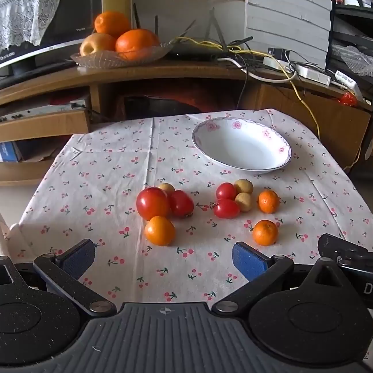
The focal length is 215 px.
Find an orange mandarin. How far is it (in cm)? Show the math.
Position in the image: (160, 231)
Opposite edges: (146, 223), (173, 239)
Apparent span = sqrt((173 - 146)**2 + (239 - 223)**2) = 31 px
Actual span ~ 3.5 cm
Distance = focal length * actual span / apparent span = 215 * 3.5 / 31 = 24.3 cm
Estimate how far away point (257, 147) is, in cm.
38.7
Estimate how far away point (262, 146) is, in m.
0.384
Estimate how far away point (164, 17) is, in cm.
60.0
